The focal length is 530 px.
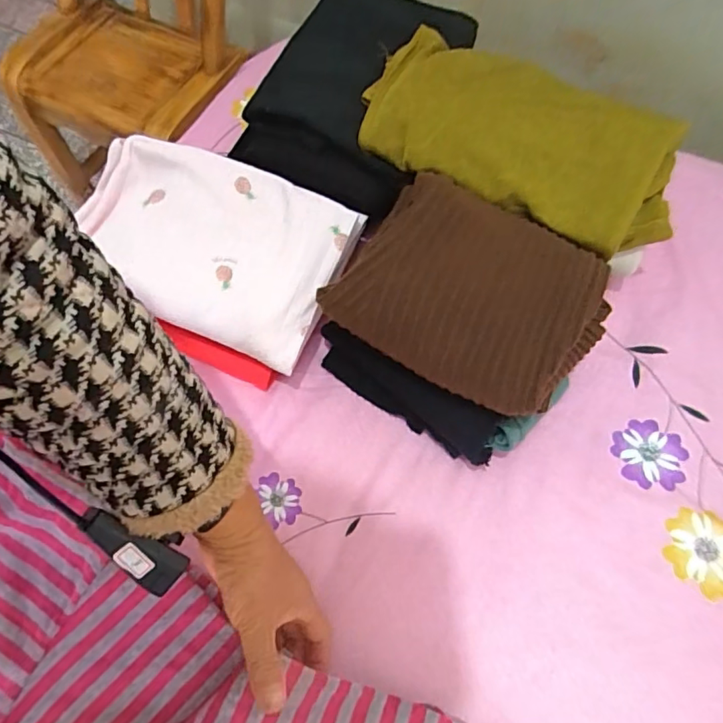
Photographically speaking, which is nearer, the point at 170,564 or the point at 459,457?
the point at 170,564

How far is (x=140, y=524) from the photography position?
321 millimetres

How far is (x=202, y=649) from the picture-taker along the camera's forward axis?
1.362 feet

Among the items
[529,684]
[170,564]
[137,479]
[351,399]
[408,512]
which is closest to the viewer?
[137,479]

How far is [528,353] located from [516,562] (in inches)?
6.97

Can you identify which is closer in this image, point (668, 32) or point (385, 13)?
point (385, 13)

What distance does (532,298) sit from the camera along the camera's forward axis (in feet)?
1.371

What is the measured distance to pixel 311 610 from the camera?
15.98 inches

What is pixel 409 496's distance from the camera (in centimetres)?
47.5

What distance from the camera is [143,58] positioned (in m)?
0.981

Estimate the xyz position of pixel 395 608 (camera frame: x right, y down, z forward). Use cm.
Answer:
(2.8, 20.2, 43.7)

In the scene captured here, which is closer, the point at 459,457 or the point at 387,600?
the point at 387,600

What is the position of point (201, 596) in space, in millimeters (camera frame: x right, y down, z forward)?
(-130, 190, 433)

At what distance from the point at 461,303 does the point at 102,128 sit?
0.846 metres

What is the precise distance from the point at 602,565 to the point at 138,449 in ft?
1.211

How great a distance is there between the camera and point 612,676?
1.311 feet

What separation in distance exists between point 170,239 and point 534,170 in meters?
0.339

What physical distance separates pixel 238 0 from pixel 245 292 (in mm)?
1011

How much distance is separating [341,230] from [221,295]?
4.89 inches

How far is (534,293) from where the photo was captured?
42.0 centimetres

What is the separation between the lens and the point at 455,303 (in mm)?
419

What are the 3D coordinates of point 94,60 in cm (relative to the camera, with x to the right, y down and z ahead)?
(-48.2, -54.3, 96.3)

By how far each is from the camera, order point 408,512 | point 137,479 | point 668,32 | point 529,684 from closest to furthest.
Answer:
point 137,479, point 529,684, point 408,512, point 668,32
